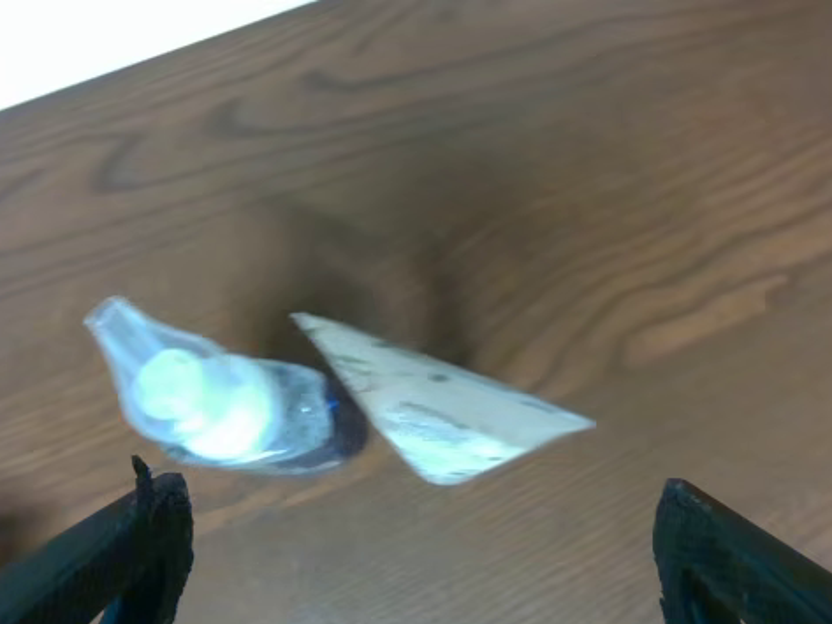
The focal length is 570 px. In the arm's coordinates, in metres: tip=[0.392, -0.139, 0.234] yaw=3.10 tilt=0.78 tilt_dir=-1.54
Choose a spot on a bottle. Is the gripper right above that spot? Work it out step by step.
Bottle: pixel (238, 412)
Going straight down, the gripper lands at: (449, 520)
Offset right in the picture ≈ -0.073 m
Offset up in the picture ≈ 0.036 m
Picture right, in the arm's axes = (cos(yaw), sin(yaw)) = (cos(3.10), sin(3.10)) = (-0.999, 0.042)
Picture up, in the arm's axes = (-sin(yaw), cos(yaw)) = (-0.042, -0.999)
Move = offset right × picture right + offset up × picture up = -0.073 × (-0.999, 0.042) + 0.036 × (-0.042, -0.999) = (0.071, -0.039) m
Target = tip + move = (0.392, -0.139) + (0.071, -0.039) = (0.463, -0.178) m
Distance to move = √(0.071² + (-0.039)²) = 0.081 m
Lined up (within 0.02 m)? 0.081 ≥ 0.02, so no
